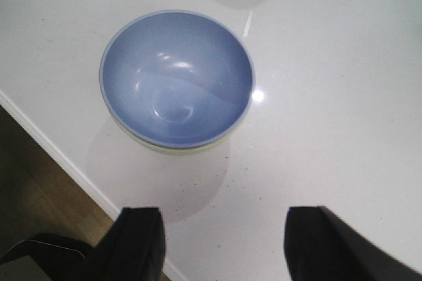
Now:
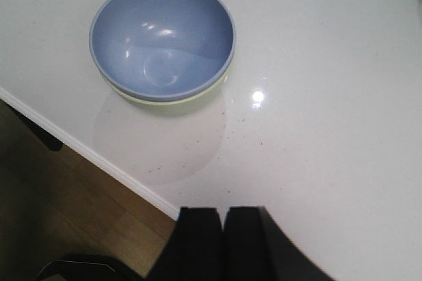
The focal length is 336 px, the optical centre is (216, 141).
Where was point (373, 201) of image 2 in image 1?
hidden
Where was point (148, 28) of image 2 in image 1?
[163, 58]
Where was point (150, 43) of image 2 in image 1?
[163, 71]
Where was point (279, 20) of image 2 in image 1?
[299, 64]
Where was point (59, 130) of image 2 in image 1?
[53, 147]
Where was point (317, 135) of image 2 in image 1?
[318, 199]
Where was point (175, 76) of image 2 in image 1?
[183, 111]
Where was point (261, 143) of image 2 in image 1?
[260, 198]
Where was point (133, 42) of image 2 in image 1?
[146, 68]
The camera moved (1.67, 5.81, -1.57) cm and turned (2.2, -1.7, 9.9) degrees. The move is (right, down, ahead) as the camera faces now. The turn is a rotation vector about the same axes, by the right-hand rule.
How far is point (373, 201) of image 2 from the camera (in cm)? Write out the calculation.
Same point in image 1: hidden, so can't triangulate
Depth by eye ≈ 32.0 cm
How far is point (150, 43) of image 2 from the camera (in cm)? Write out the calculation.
Same point in image 1: (163, 71)
Lens distortion: small
Corrected for the turn = (163, 71) rotated by (-2.2, 1.7, -9.9) degrees = (163, 94)
Disparity in y = 94 - 43 = 51 px
Pixels from centre = 94 - 141 = -47 px
Depth = (focal length * move down - pixels from centre * move ahead) / disparity = (336 * 5.81 - (-47) * (-1.57)) / 51 = (1952.16 - 73.79) / 51 = 1878.37 / 51 = 36.8 cm
